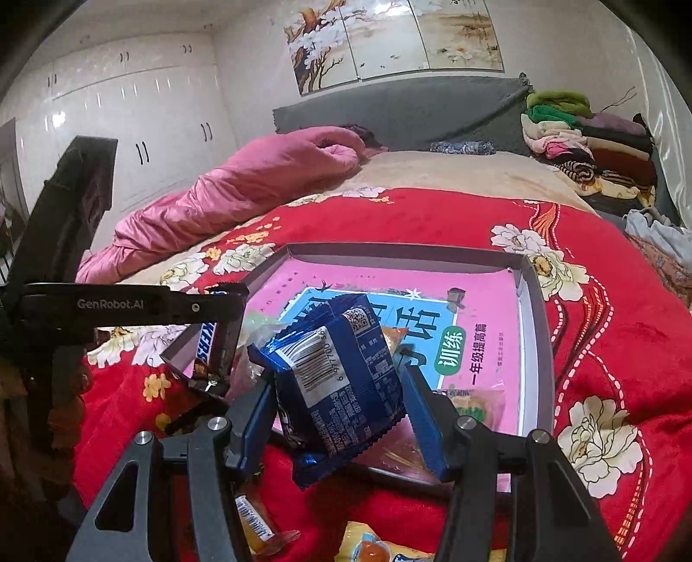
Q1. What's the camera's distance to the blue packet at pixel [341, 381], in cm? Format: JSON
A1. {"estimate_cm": 10.2}

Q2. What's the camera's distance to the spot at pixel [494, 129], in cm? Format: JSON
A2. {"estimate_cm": 130.8}

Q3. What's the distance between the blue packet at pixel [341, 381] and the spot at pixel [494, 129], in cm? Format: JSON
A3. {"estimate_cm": 200.0}

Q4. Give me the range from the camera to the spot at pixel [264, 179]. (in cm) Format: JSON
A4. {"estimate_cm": 70.8}

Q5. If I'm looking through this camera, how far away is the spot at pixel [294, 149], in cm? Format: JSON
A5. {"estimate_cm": 72.0}

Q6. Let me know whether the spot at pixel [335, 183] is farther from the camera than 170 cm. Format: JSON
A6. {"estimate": false}

